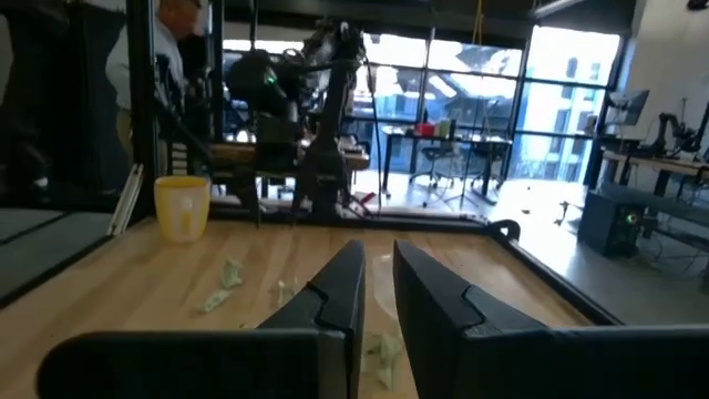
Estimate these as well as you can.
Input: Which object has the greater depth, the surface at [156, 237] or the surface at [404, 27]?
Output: The more distant is the surface at [404, 27].
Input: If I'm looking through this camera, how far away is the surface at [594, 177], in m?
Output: It's roughly 3.90 metres from the lens.
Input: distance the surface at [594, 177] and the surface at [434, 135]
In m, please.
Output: My estimate is 1.78 metres.
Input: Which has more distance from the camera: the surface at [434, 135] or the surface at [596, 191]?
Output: The surface at [434, 135] sits farther back.
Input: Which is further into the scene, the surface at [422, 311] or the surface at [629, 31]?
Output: It would be the surface at [629, 31].
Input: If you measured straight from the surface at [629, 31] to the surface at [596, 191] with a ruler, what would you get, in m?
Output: I get 2.38 metres.
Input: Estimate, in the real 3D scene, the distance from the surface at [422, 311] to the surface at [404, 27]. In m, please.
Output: 4.65 metres or so.
